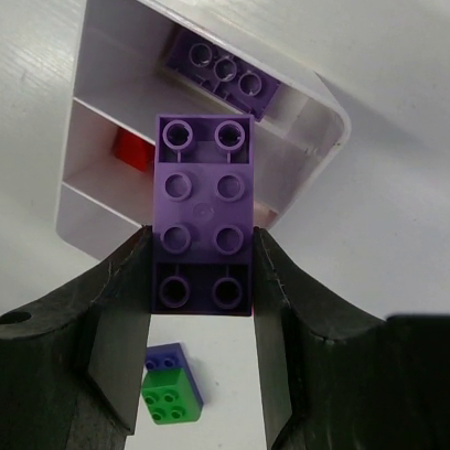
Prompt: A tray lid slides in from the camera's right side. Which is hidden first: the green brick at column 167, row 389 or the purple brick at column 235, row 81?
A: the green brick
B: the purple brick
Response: B

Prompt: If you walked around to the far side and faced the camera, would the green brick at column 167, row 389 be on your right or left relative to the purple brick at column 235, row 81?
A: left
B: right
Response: B

